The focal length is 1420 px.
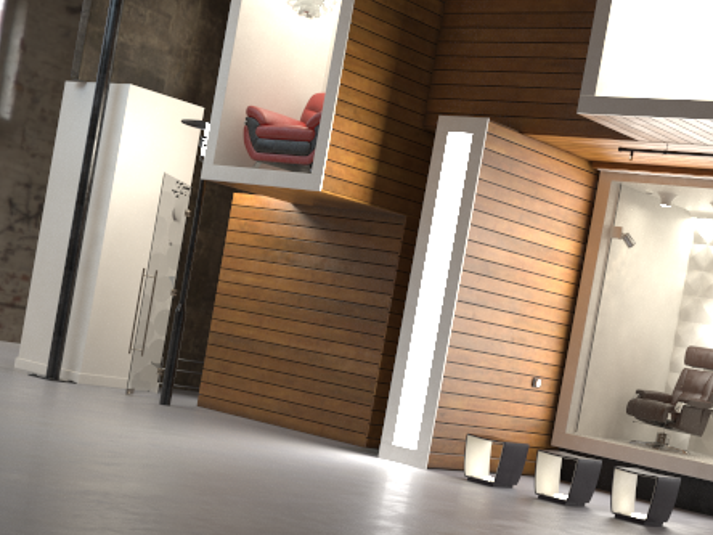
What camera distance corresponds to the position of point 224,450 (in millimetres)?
10943

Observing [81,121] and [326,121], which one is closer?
[326,121]

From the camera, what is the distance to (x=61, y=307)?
15.4 meters

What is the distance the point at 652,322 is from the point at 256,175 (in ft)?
14.0

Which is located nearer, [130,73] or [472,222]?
[472,222]

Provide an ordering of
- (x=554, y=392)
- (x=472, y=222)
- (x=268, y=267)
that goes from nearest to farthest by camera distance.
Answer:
1. (x=472, y=222)
2. (x=554, y=392)
3. (x=268, y=267)

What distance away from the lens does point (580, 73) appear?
40.7 feet

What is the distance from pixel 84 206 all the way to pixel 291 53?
2.89 m

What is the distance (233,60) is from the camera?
13782mm

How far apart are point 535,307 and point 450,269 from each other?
118 centimetres

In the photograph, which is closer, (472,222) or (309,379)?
(472,222)

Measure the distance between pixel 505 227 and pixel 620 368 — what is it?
2271mm

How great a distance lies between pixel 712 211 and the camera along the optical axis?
14297 mm

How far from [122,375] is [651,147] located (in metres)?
6.68

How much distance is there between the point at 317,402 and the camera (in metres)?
14.0

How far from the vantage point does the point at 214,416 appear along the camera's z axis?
14098 millimetres

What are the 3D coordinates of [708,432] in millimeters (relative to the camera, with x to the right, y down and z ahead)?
(3598, 1680, 14214)

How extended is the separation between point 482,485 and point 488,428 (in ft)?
4.38

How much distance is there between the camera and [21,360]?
16167 mm

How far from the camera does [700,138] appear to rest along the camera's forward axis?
36.8 feet

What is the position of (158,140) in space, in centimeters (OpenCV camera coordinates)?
(-212, -135, 1591)

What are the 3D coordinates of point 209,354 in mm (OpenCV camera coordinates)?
(-1524, 915, 15123)

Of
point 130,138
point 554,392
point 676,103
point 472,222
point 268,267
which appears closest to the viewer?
point 676,103
